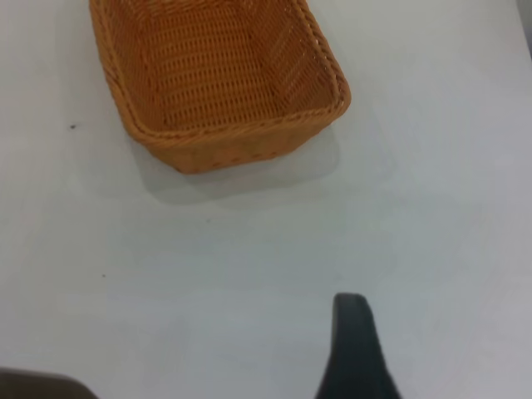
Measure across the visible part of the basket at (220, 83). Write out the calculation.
True size: about 20.6 cm
Edge pixels: (110, 86), (347, 86)
Size in pixels = 347 - 110 = 237 px
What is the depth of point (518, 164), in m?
0.533
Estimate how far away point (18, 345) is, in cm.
40.9
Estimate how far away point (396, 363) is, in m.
0.420
